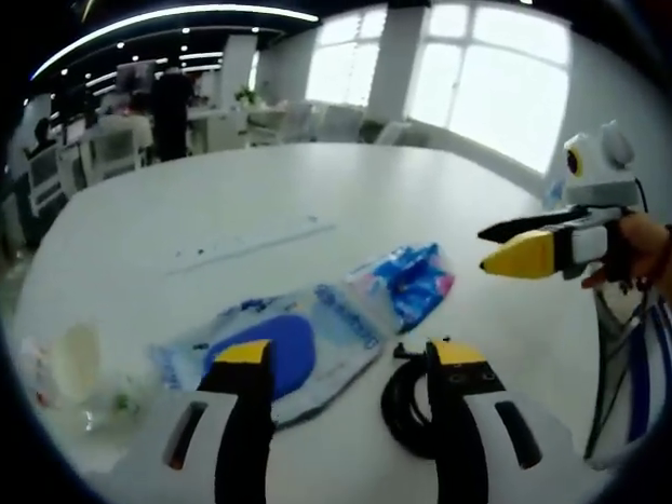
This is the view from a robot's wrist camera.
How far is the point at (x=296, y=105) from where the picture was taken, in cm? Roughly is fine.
Approx. 208 centimetres.

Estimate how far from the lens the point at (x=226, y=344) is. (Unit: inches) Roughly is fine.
Approx. 7 inches.

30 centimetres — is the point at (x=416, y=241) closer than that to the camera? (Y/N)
N.

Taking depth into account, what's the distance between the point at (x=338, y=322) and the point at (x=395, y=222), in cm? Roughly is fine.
Approx. 27 centimetres.

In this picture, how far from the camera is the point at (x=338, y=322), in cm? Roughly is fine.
Approx. 22 centimetres.

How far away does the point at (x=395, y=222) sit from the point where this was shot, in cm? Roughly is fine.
Approx. 43 centimetres.

